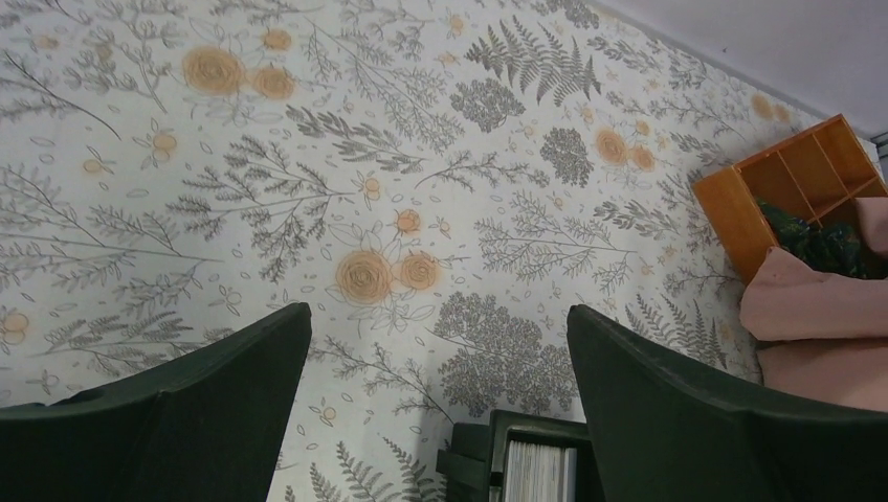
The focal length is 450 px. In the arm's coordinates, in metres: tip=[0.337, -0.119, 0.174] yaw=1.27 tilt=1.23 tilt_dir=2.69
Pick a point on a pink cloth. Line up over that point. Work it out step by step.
Pink cloth: at (824, 370)
Where the gripper would land: (345, 359)
Offset right in the picture ≈ 0.380 m
Offset up in the picture ≈ -0.002 m
Picture right, in the arm's axes = (cos(yaw), sin(yaw)) = (cos(1.27), sin(1.27)) = (0.296, 0.955)
Picture up, in the arm's axes = (-sin(yaw), cos(yaw)) = (-0.955, 0.296)
Move = offset right × picture right + offset up × picture up = 0.380 × (0.296, 0.955) + (-0.002) × (-0.955, 0.296) = (0.114, 0.362) m
New position = tip + move = (0.337, -0.119) + (0.114, 0.362) = (0.451, 0.243) m
Length of the move = √(0.114² + 0.362²) = 0.380 m
Lined up before the move (within 0.02 m)? 0.380 ≥ 0.02, so no
